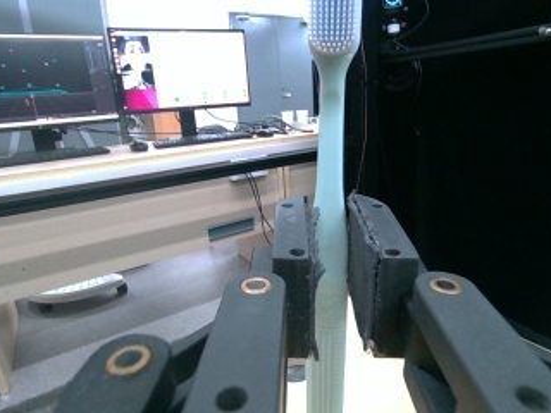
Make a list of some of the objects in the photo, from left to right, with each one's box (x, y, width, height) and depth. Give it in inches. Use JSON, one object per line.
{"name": "black computer monitor", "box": [108, 28, 143, 108], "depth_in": 65.7}
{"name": "black keyboard", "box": [153, 131, 100, 19], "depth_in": 67.3}

